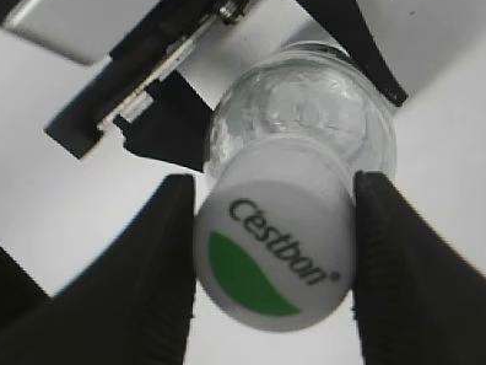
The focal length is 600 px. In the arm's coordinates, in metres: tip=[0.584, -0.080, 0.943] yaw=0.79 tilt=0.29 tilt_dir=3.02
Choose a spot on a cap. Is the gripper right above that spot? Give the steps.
Cap: at (274, 255)
Spot straight below the gripper: (276, 223)
Gap right in the image: about 0.002 m
Gap up in the image: about 0.001 m
Image right, in the arm's axes = (cos(yaw), sin(yaw)) = (cos(0.79), sin(0.79)) = (0.704, 0.710)
Image up, in the arm's axes = (-sin(yaw), cos(yaw)) = (-0.710, 0.704)
Move = gap right * image right + gap up * image up = 0.002 * (0.704, 0.710) + 0.001 * (-0.710, 0.704) = (0.001, 0.002) m
Goal = tip + move = (0.584, -0.080) + (0.001, 0.002) = (0.585, -0.078) m
Length of the move = sqrt(0.001^2 + 0.002^2) = 0.002 m
Lined up (within 0.02 m)? 0.002 < 0.02, so yes
